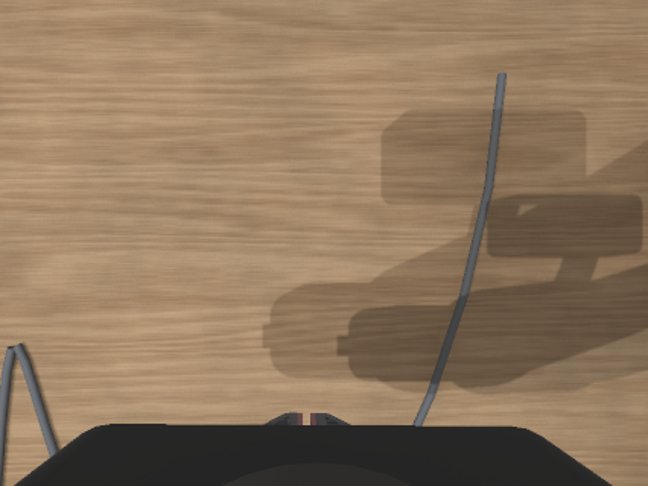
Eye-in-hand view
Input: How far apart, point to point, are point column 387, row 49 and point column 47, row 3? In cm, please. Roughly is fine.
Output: 19
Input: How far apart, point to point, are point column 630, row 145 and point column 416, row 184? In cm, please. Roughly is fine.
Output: 12
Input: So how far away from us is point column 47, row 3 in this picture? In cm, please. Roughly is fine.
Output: 24
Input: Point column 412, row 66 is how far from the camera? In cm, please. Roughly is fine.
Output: 26
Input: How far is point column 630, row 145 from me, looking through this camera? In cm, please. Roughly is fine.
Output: 26
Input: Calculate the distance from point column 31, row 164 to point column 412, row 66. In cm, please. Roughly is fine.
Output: 22
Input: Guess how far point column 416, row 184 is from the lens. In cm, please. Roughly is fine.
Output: 25
